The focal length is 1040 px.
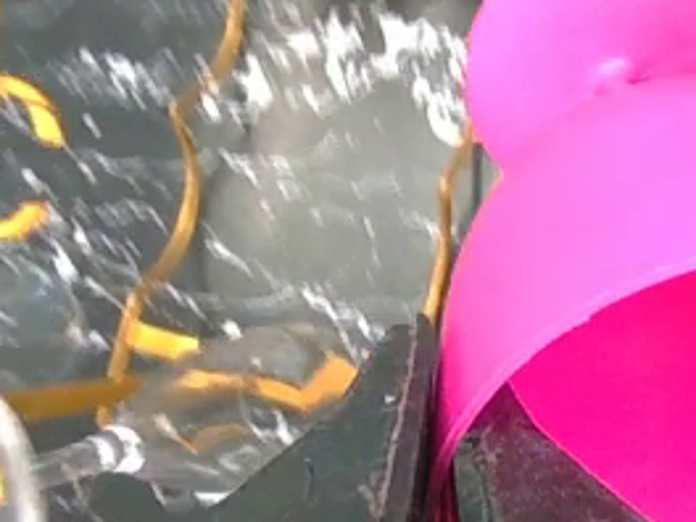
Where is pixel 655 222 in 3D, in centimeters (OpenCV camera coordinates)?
(3.2, -0.4, 10.4)

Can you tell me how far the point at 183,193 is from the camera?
584 millimetres

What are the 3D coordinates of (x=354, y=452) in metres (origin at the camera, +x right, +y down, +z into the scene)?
(0.001, 0.018, 0.101)

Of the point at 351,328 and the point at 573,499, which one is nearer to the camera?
the point at 573,499

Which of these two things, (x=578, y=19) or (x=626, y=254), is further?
(x=578, y=19)

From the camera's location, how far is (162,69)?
591mm

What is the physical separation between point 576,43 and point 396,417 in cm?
14.5

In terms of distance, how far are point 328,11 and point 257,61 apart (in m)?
0.05

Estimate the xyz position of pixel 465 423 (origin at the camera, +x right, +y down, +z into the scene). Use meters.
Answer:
(0.012, 0.017, 0.107)

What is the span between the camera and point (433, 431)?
12.0cm

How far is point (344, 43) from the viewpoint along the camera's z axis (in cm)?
55.8

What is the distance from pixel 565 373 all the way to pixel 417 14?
40.8 cm

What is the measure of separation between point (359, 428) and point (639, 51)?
0.15 m

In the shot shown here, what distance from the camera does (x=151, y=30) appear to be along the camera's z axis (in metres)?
0.59

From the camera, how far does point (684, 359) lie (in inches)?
6.63

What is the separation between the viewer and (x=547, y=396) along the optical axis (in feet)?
0.54

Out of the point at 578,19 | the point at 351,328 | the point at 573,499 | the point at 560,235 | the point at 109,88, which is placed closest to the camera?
the point at 573,499

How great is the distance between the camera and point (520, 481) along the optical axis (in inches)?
3.62

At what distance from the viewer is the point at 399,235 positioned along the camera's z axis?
0.55m

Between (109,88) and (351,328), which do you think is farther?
(109,88)

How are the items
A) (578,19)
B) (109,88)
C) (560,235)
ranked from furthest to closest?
(109,88) → (578,19) → (560,235)

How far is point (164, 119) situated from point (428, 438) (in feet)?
1.60

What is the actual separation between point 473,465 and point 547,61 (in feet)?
0.51
